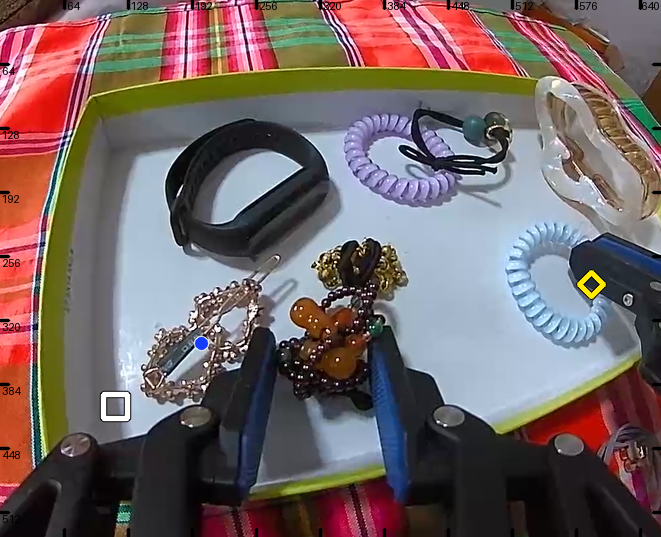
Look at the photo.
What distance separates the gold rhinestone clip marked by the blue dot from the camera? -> approximately 127 mm
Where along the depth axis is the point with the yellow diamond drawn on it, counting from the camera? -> approximately 144 mm
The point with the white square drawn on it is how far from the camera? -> approximately 113 mm
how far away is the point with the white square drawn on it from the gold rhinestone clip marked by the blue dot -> approximately 37 mm
